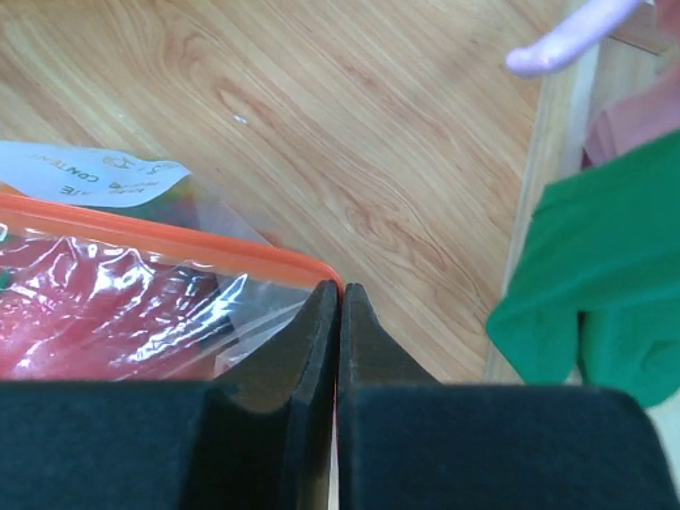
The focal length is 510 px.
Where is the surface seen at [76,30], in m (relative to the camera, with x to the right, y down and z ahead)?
(-0.183, -0.156, 0.351)

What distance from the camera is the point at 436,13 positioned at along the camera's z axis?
0.392 m

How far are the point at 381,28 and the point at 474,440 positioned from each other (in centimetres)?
39.9

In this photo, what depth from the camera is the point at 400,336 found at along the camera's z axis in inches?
13.85

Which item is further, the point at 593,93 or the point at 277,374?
the point at 593,93

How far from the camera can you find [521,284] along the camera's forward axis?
0.767ft

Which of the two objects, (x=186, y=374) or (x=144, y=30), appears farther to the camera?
(x=144, y=30)

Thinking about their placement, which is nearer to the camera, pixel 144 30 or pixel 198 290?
pixel 198 290

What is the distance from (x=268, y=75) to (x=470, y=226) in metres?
0.184

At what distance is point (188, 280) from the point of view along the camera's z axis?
0.179 m

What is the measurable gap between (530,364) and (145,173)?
22.3 centimetres

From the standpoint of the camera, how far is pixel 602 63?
15.46 inches

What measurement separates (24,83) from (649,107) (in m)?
0.379

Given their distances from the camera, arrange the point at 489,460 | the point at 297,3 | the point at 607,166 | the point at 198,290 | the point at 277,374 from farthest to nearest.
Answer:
1. the point at 297,3
2. the point at 607,166
3. the point at 198,290
4. the point at 277,374
5. the point at 489,460

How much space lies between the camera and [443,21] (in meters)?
0.391

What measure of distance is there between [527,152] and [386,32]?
0.144 meters

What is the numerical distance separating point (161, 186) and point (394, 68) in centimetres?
24.6

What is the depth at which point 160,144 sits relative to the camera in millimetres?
348

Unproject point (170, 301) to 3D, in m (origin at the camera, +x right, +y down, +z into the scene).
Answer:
(-0.060, 0.016, 0.183)

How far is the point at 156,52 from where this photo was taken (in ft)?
1.170

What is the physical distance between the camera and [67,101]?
1.127ft

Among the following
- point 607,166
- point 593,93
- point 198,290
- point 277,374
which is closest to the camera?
point 277,374

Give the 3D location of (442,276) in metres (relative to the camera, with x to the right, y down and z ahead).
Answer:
(0.074, 0.015, 0.362)
